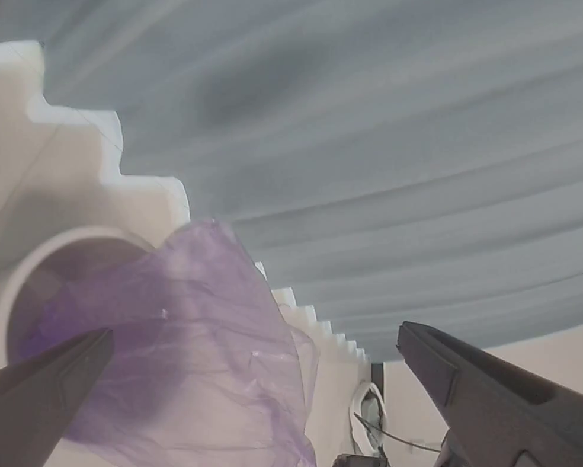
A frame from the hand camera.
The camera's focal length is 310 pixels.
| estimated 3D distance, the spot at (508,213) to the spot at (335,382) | 1.157 m |
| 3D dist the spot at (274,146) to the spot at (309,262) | 0.408 m |
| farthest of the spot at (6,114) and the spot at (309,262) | the spot at (309,262) |
